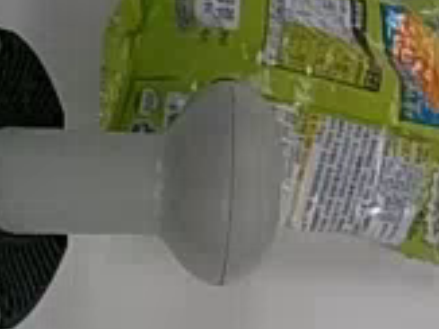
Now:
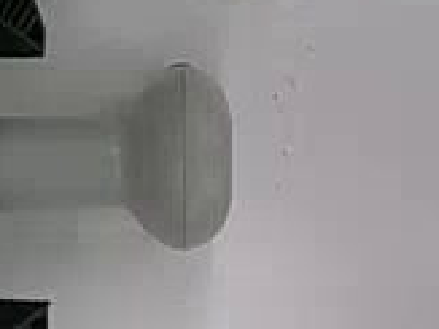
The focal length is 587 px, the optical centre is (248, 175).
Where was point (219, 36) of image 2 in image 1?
[422, 324]
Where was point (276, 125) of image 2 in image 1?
out of view
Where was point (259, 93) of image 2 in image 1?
out of view
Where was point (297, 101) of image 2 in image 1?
out of view
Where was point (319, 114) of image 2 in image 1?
out of view
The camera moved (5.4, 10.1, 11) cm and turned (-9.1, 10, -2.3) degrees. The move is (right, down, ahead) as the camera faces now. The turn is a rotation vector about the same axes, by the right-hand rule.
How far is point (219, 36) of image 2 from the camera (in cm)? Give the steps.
Same point in image 1: (422, 324)
Lens distortion: small
Without the rotation = (422, 324) rotated by (9.1, -10, 2.3) degrees = (308, 229)
Disparity in y = 229 - 36 = 193 px
Pixels from centre = 229 - 175 = 54 px
Depth = (focal length · move down - pixels from centre · move ahead) / disparity = (587 · 10.1 - 54 · 11) / 193 = (5928.7 - 594) / 193 = 5334.7 / 193 = 27.6 cm
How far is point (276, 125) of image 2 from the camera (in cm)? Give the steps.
Same point in image 1: out of view, so can't triangulate
Estimated depth ≈ 30.0 cm
